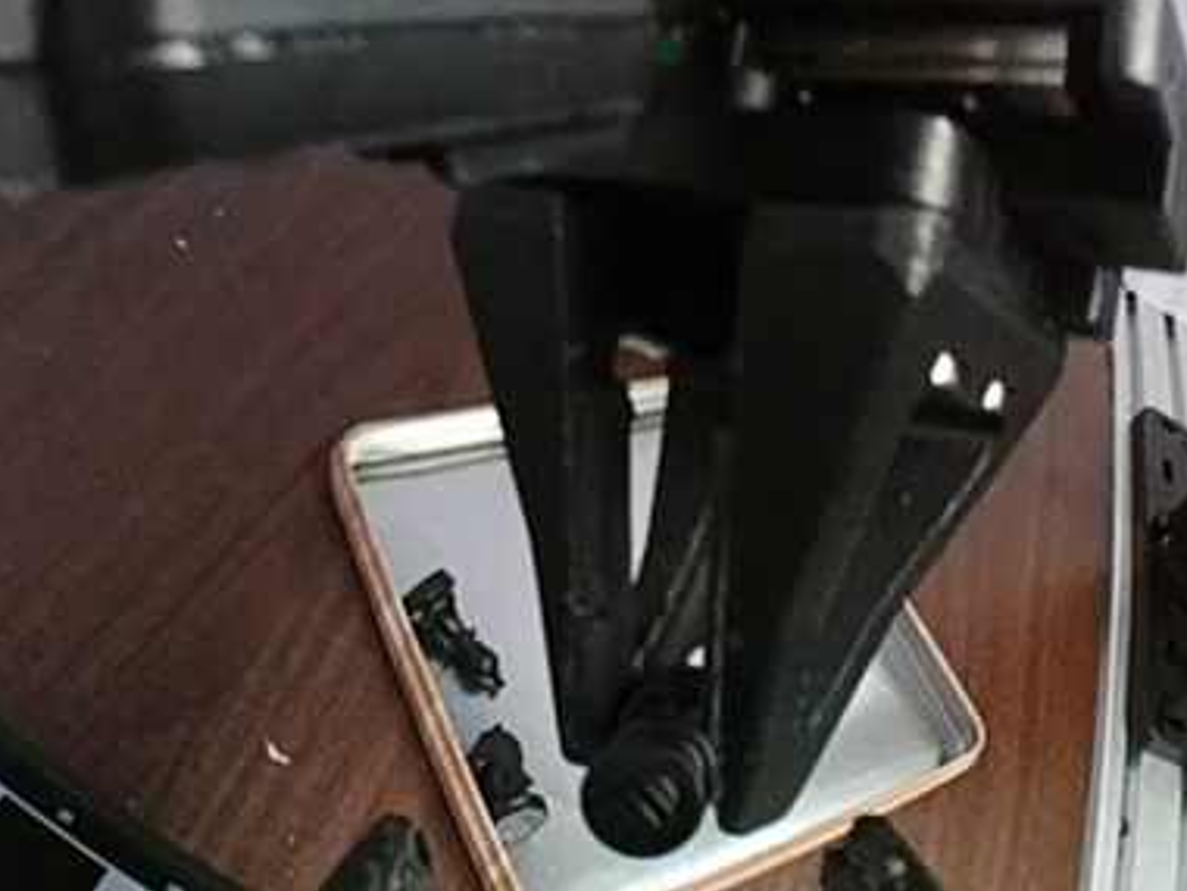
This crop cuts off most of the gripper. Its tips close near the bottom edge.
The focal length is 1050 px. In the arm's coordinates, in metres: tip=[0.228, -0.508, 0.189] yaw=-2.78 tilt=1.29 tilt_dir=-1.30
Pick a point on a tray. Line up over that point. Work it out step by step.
Tray: pixel (423, 486)
Going straight down, the gripper lands: below the image
Error right in the image ≈ -0.016 m
Error up in the image ≈ 0.178 m
Image right, in the arm's axes = (cos(yaw), sin(yaw)) = (cos(-2.78), sin(-2.78)) = (-0.935, -0.354)
Image up, in the arm's axes = (-sin(yaw), cos(yaw)) = (0.354, -0.935)
Move = error right * image right + error up * image up = -0.016 * (-0.935, -0.354) + 0.178 * (0.354, -0.935) = (0.078, -0.161) m
New position = tip + move = (0.228, -0.508) + (0.078, -0.161) = (0.306, -0.669) m
Length of the move = sqrt(0.078^2 + (-0.161)^2) = 0.179 m
Lined up already (within 0.02 m)? 0.179 >= 0.02, so no
